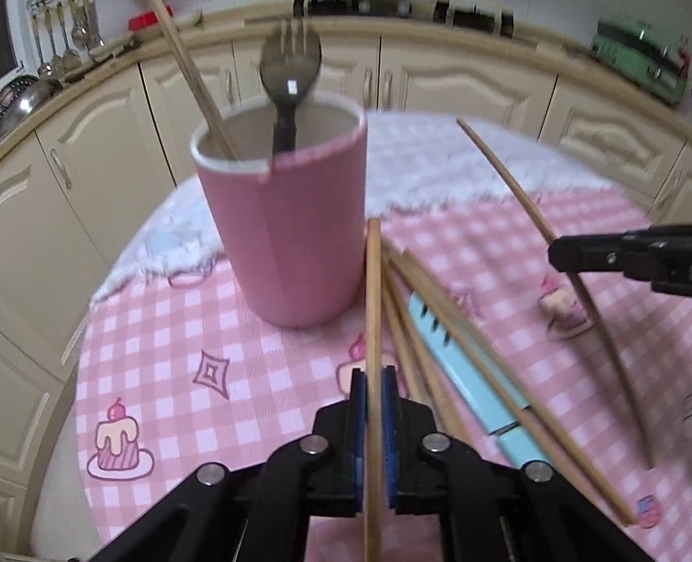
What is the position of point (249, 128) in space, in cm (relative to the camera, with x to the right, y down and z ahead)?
(-5.2, -8.1, 15.8)

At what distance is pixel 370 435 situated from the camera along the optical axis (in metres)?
0.108

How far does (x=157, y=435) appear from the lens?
15.2 cm

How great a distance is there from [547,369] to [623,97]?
76.7cm

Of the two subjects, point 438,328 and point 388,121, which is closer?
point 438,328

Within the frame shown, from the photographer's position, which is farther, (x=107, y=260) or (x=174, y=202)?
(x=107, y=260)

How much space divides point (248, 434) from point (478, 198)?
0.254m

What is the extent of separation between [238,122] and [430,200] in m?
0.169

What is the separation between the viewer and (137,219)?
1.045 m

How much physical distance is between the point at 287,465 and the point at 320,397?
9.9cm

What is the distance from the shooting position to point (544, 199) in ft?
0.906

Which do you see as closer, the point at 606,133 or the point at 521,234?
the point at 521,234

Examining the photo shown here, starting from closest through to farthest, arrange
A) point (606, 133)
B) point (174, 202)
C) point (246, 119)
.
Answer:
point (246, 119), point (174, 202), point (606, 133)

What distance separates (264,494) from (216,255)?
7.88 inches

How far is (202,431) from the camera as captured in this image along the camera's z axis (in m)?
0.155

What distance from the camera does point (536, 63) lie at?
52.2cm

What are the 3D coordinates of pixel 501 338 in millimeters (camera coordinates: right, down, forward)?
(96, 35, 187)

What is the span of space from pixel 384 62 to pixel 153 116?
838 millimetres

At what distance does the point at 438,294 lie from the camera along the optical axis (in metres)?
0.205

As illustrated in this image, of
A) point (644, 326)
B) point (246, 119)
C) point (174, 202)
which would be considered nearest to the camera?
point (246, 119)

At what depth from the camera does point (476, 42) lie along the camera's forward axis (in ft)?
1.781

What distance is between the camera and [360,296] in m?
0.210

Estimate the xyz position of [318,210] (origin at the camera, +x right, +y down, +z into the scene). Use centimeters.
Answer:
(-1.2, -2.9, 13.5)
